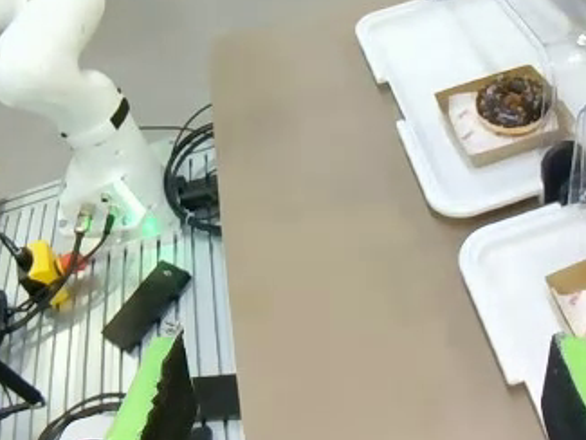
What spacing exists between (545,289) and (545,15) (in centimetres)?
28.5

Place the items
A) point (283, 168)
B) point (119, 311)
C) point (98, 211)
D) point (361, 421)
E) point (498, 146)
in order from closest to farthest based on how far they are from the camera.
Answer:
point (361, 421)
point (498, 146)
point (283, 168)
point (119, 311)
point (98, 211)

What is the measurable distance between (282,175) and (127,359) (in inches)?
13.70

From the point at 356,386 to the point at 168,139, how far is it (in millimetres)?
710

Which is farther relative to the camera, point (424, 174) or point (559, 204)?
point (424, 174)

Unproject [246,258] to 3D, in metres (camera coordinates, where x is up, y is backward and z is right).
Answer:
(-0.046, -0.775, -0.056)

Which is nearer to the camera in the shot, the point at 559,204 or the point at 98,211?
the point at 559,204

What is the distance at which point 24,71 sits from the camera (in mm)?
801

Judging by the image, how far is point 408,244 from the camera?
2.371ft

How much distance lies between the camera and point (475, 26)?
0.954 meters

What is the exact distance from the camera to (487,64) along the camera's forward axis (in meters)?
0.883

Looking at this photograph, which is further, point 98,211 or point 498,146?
point 98,211

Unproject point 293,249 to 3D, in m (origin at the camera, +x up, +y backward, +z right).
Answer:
(-0.035, -0.766, 0.000)

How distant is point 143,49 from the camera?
293.7 centimetres

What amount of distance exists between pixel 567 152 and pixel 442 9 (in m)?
0.433

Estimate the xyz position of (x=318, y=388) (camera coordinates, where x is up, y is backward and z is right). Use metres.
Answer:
(-0.168, -0.639, 0.024)

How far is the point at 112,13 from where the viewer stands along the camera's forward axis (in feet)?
10.881

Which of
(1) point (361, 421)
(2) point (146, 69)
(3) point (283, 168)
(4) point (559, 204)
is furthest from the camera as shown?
(2) point (146, 69)

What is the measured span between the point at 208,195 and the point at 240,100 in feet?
0.540

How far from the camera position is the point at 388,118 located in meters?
0.870

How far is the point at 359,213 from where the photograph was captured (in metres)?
0.774

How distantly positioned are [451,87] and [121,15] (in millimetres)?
2832

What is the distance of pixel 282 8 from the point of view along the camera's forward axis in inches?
112.65
